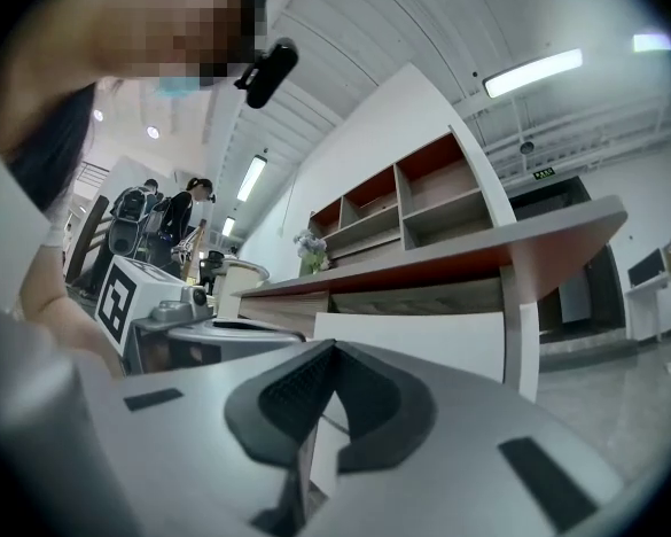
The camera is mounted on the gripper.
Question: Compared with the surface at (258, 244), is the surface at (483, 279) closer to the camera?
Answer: yes

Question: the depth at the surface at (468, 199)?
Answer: In camera coordinates, the surface at (468, 199) has a depth of 36.9 cm.

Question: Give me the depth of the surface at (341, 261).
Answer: The camera sees the surface at (341, 261) at a depth of 90.5 cm.

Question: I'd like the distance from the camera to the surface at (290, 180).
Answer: Relative to the camera, the surface at (290, 180) sits at a depth of 243.9 cm.

